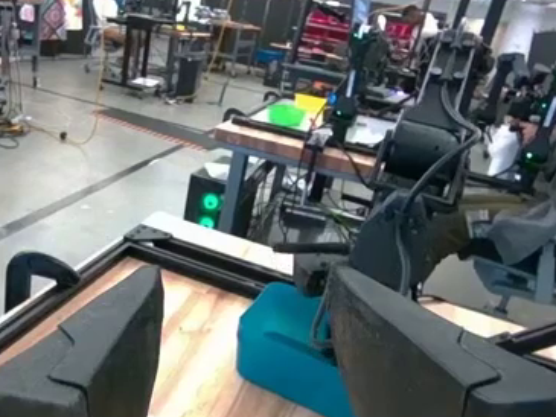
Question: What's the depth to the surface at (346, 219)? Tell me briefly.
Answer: About 278cm.

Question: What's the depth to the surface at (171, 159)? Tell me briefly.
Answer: About 398cm.

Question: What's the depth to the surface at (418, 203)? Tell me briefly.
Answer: About 43cm.

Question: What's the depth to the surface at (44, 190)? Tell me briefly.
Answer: About 291cm.

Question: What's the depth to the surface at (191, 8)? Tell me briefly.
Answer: About 527cm.

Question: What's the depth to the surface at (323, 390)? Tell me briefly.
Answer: About 52cm.

